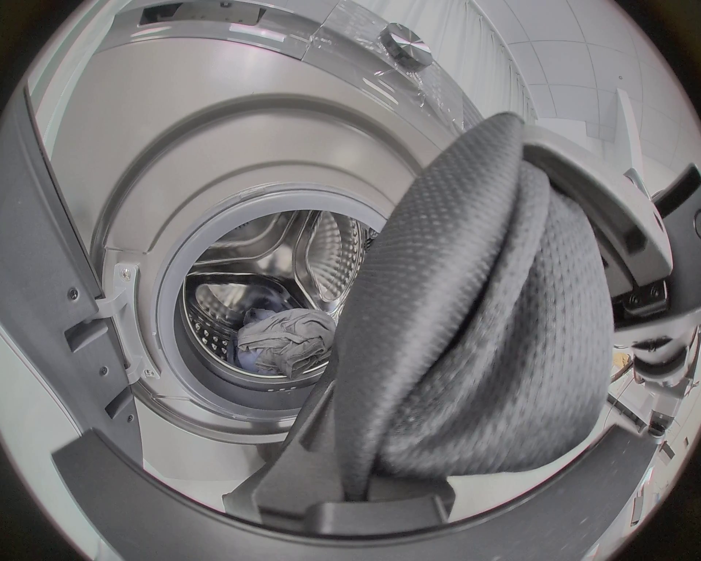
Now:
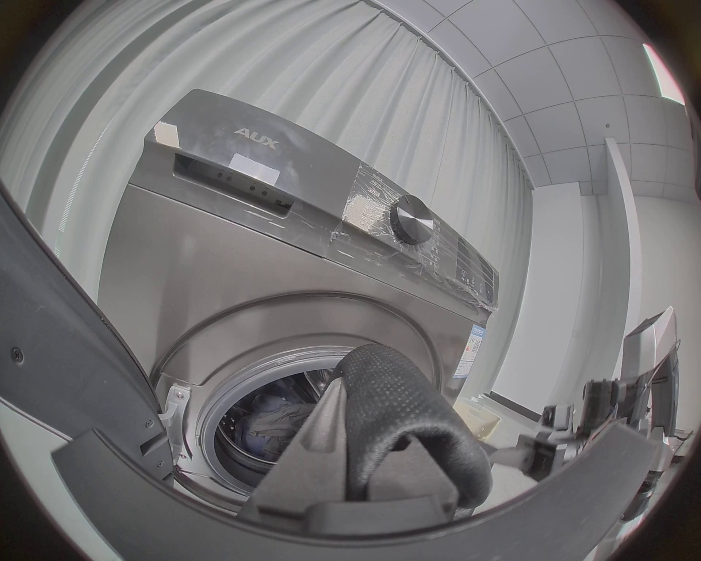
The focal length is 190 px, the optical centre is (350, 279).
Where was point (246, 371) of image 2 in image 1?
[202, 215]
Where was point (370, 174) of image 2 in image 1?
[354, 6]
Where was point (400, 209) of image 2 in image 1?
[392, 34]
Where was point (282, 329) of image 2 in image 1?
[247, 152]
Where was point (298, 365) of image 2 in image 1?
[273, 200]
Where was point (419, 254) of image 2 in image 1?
[419, 82]
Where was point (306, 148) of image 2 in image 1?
out of view
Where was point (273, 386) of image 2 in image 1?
[263, 298]
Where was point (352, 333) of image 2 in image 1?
[342, 167]
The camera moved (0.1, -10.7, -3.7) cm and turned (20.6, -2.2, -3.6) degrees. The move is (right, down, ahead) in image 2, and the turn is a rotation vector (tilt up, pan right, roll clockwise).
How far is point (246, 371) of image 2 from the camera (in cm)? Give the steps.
In image 1: (202, 215)
Lens distortion: too large to triangulate
Depth by eye ≈ 17.2 cm
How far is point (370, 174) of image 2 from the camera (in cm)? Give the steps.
In image 1: (354, 6)
Lens distortion: too large to triangulate
Depth by eye ≈ 20.3 cm
